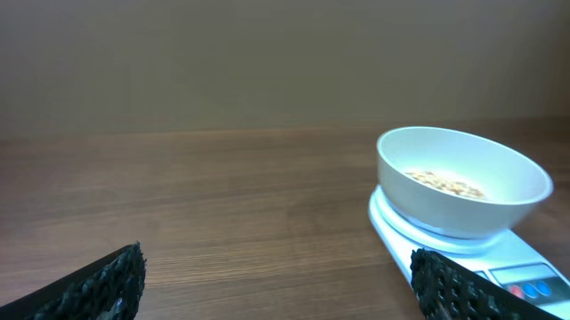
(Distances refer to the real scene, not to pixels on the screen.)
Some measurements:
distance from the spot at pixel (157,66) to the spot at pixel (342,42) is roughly 35.7 centimeters
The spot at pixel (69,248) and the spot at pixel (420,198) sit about 37.8 centimeters from each other.
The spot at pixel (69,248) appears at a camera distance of 31.8 centimeters.
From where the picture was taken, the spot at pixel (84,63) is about 51.1 centimeters away.
